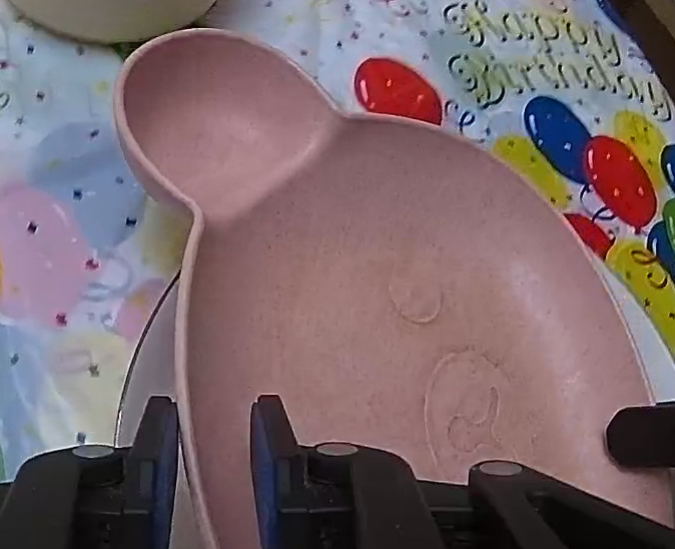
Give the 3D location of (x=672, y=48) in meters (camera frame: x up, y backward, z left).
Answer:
(0.613, -1.910, -0.969)

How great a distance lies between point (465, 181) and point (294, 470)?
15.2 cm

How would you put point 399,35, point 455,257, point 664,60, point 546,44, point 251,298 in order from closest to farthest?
point 251,298 → point 455,257 → point 399,35 → point 546,44 → point 664,60

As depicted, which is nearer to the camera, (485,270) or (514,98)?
(485,270)

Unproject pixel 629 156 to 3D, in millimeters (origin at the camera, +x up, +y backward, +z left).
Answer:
(59, -369, -154)

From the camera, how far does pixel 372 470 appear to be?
10.1 cm

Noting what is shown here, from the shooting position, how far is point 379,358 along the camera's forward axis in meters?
0.215

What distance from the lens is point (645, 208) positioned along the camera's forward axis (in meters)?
0.354

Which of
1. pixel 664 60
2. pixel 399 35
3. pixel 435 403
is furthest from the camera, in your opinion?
pixel 664 60

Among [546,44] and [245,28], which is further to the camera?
[546,44]

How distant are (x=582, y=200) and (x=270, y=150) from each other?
0.183 m

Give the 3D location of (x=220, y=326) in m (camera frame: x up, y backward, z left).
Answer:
(-0.013, -0.183, 0.028)

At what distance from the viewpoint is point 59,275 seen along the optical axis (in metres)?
0.235

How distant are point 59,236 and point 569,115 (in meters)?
0.257

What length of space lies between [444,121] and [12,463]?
0.749ft

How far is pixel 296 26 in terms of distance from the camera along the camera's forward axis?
32.8cm

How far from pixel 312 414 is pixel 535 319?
90 millimetres

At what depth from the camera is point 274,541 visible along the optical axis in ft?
0.335

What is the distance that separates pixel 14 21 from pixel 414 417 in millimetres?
221

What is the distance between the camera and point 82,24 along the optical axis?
26.8 centimetres

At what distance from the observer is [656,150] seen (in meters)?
0.381

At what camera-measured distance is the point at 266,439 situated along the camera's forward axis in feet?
0.398

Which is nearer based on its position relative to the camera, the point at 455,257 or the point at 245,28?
the point at 455,257
